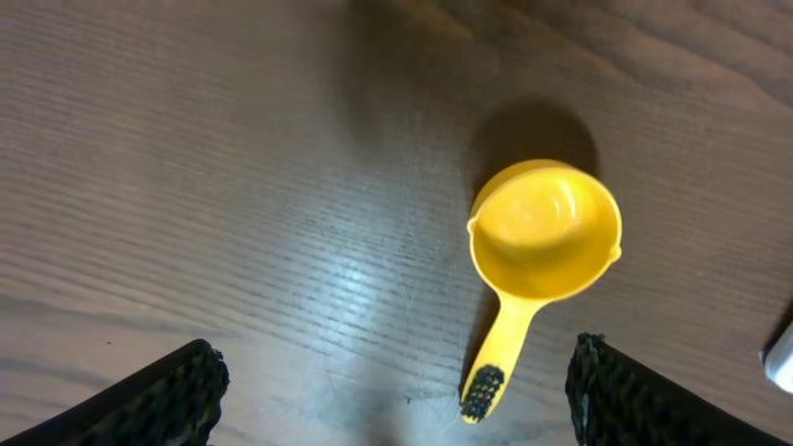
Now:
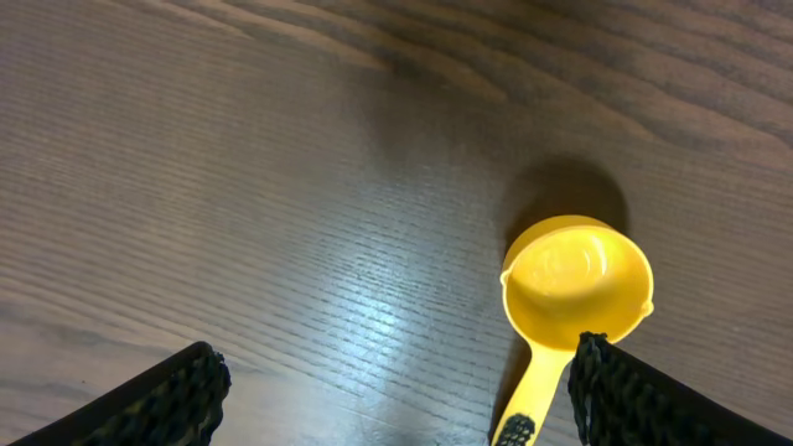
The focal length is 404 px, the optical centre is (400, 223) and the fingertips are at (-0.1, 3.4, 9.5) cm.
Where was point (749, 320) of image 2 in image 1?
[712, 264]
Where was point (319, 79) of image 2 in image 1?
[273, 17]
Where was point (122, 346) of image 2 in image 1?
[70, 314]
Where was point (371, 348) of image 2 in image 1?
[337, 306]
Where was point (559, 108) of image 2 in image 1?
[528, 47]
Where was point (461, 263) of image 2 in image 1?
[428, 215]
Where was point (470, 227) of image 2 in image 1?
[436, 176]
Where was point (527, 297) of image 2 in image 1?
[495, 248]
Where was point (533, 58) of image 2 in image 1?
out of view
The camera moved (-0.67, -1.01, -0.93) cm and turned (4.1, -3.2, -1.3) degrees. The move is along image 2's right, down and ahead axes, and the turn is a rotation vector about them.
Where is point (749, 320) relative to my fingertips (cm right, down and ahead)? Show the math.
In image 1: (712, 264)
Lens distortion: small
With the camera's turn undone = (712, 264) rotated by (-4.1, 3.2, 1.3) degrees = (752, 304)
Parallax in y = 304 - 320 = -16 px
Pixels from centre = 304 - 223 = 81 px
Depth = (focal length * move down - pixels from centre * move ahead) / parallax = (404 * (-1.01) - 81 * (-0.93)) / (-16) = (-408.04 - (-75.33)) / (-16) = -332.71 / (-16) = 20.8 cm
Right of the camera ≈ 18.2 cm
Down from the camera ≈ 5.1 cm
From the fingertips = (right, down, depth) - fingertips = (18.2, 5.1, 20.8) - (-0.1, 3.4, 9.5) = (18.3, 1.7, 11.3) cm
Is that point where the fingertips would close? no
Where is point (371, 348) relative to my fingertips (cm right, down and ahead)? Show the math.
In image 1: (337, 306)
Lens distortion: small
With the camera's turn undone = (337, 306) rotated by (-4.1, 3.2, 1.3) degrees = (357, 335)
Parallax in x = 357 - 371 = -14 px
Pixels from centre = 357 - 400 = -43 px
Depth = (focal length * move right - pixels from centre * move ahead) / parallax = (404 * (-0.67) - (-43) * (-0.93)) / (-14) = (-270.68 - 39.99) / (-14) = -310.67 / (-14) = 22.2 cm
Right of the camera = (x - centre x) * depth / focal length = (371 - 400) * 22.2 / 404 = -1.6 cm
Down from the camera = (y - centre y) * depth / focal length = (348 - 223) * 22.2 / 404 = 6.9 cm
From the fingertips = (right, down, depth) - fingertips = (-1.6, 6.9, 22.2) - (-0.1, 3.4, 9.5) = (-1.5, 3.5, 12.7) cm
Is that point where the fingertips would close? no
